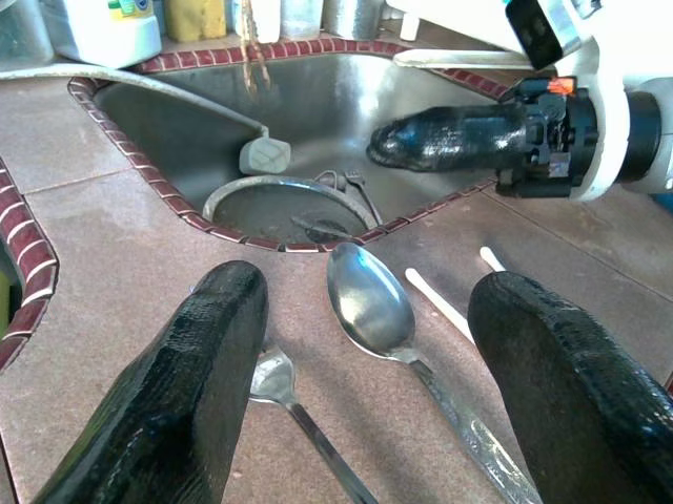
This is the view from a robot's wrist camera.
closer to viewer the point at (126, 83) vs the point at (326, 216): the point at (126, 83)
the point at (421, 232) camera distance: 250 millimeters
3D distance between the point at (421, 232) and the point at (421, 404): 112 millimeters
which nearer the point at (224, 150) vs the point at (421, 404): the point at (421, 404)
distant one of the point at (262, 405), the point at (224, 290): the point at (262, 405)
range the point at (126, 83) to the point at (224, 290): 398 millimeters
